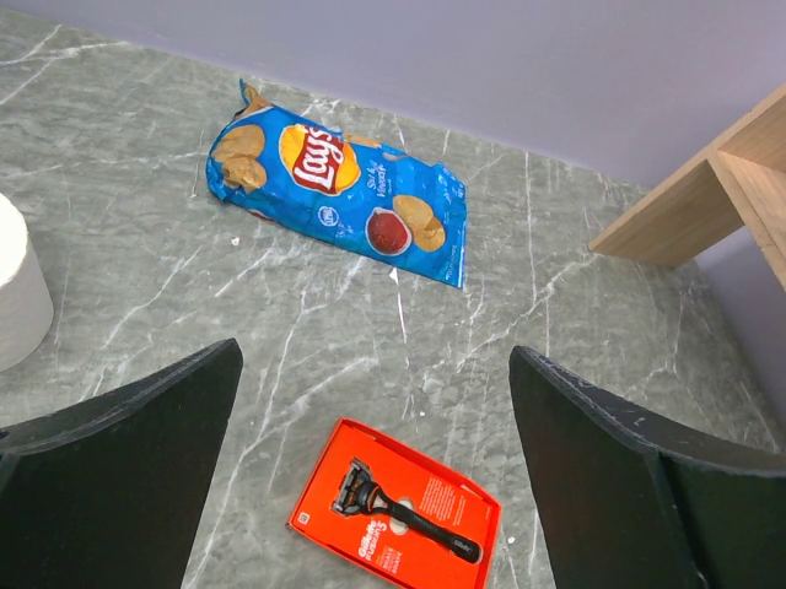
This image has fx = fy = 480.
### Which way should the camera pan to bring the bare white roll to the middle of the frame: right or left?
Left.

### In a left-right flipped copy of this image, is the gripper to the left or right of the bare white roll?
Left.

